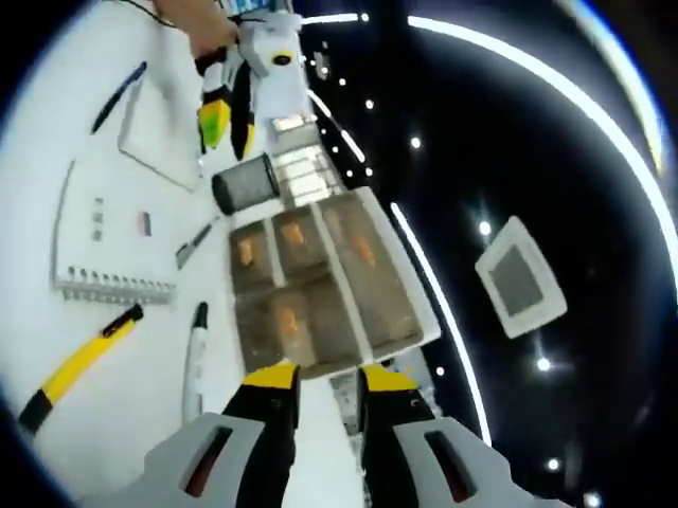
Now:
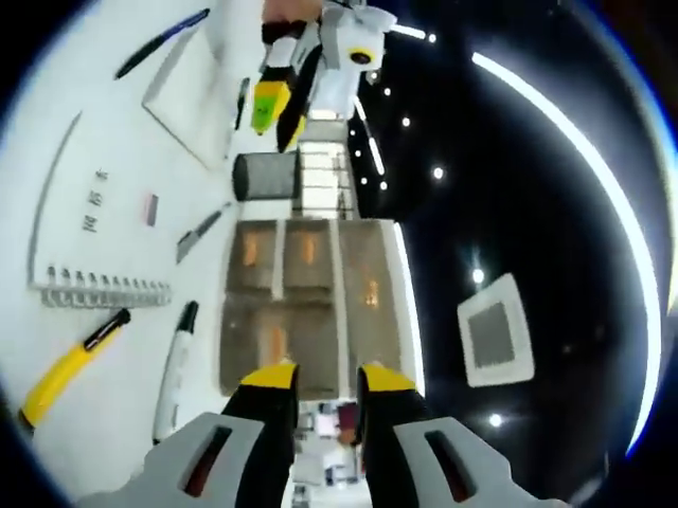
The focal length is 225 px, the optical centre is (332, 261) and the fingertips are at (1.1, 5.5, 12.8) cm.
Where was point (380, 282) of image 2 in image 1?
[373, 244]
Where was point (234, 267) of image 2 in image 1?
[236, 271]
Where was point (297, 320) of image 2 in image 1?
[303, 300]
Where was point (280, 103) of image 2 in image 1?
[223, 118]
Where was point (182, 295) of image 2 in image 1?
[190, 296]
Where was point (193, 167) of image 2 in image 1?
[175, 191]
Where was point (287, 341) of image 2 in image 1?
[299, 321]
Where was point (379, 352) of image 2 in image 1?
[393, 308]
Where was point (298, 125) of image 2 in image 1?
[248, 133]
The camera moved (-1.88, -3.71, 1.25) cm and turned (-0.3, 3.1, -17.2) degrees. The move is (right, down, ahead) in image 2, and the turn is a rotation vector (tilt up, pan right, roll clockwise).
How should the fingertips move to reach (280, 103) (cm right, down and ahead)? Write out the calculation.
Match in image 1: (223, 118)
Lens distortion: too large to triangulate
Depth ≈ 15.0 cm
Right of the camera ≈ -4.3 cm
Down from the camera ≈ -13.3 cm
Offset = (right, down, depth) - fingertips = (-4.3, -13.3, 15.0) - (1.1, 5.5, 12.8) = (-5.4, -18.8, 2.2) cm
If I closed now, would that point be between the fingertips? no
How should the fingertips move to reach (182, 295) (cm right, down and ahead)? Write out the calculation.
Match in image 1: (190, 296)
Lens distortion: too large to triangulate
Depth ≈ 16.0 cm
Right of the camera ≈ -12.8 cm
Down from the camera ≈ 2.9 cm
Offset = (right, down, depth) - fingertips = (-12.8, 2.9, 16.0) - (1.1, 5.5, 12.8) = (-13.9, -2.6, 3.2) cm
If I closed now, would that point be between the fingertips? no
